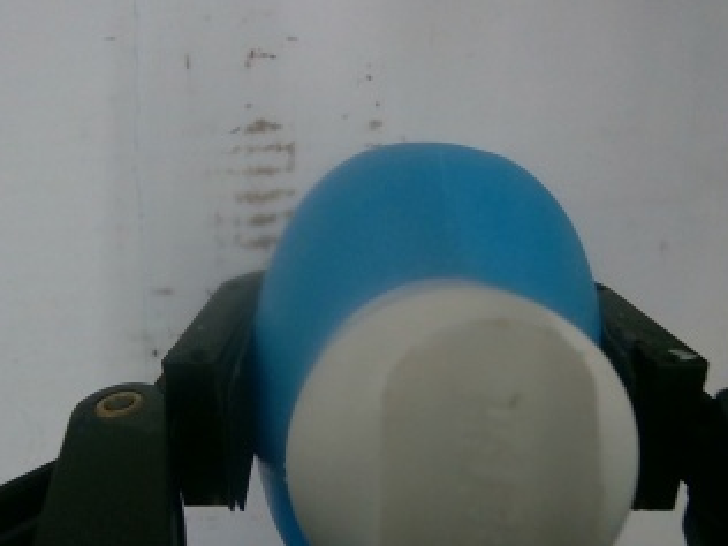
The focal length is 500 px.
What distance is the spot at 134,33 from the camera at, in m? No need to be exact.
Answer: About 0.24 metres from the camera.
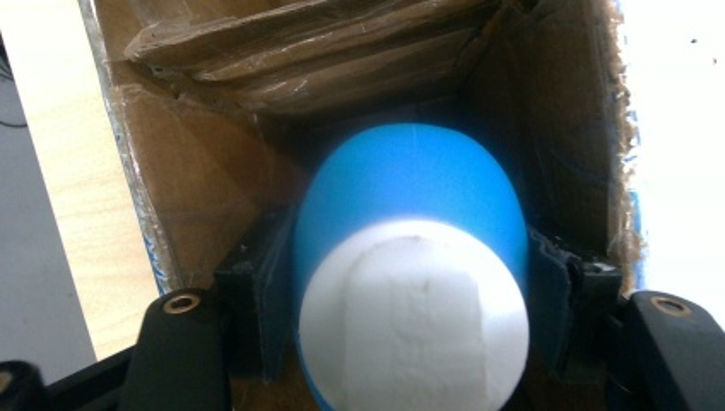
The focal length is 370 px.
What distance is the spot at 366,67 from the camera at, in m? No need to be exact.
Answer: About 0.14 metres from the camera.
